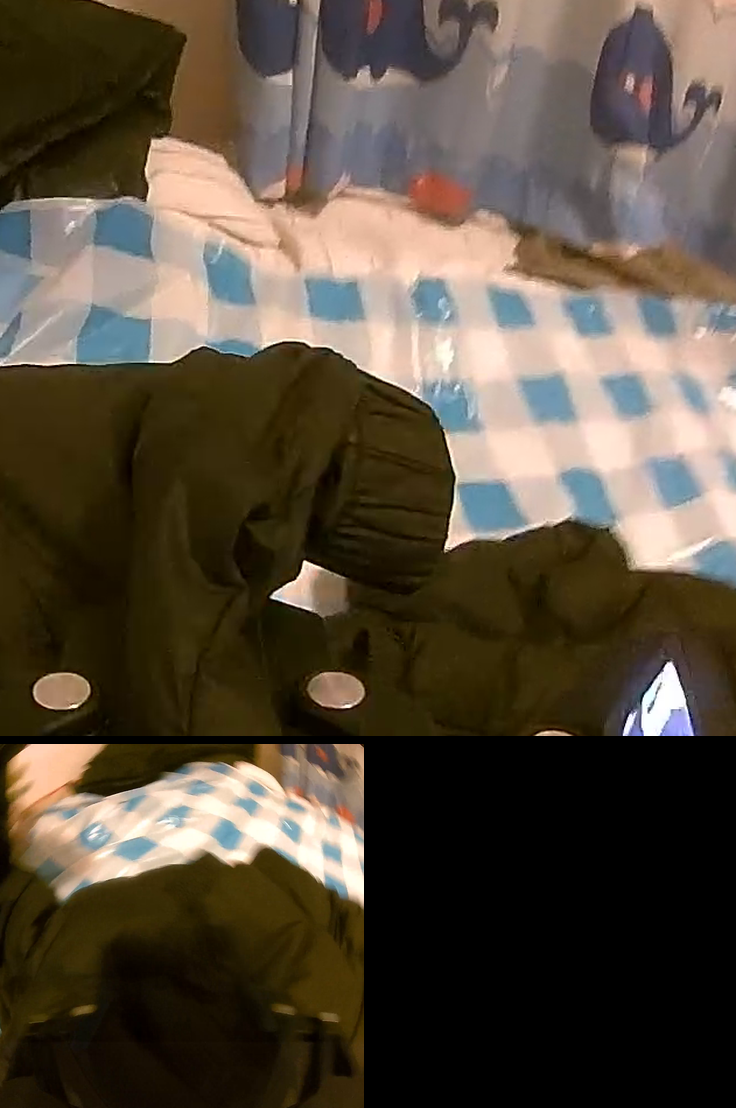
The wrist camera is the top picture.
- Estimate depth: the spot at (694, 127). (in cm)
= 101.6
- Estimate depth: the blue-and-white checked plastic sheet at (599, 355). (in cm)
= 76.1
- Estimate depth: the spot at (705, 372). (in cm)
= 80.5
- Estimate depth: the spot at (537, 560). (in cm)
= 48.1
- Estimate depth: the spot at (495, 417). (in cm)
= 66.6
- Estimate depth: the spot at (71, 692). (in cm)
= 8.0
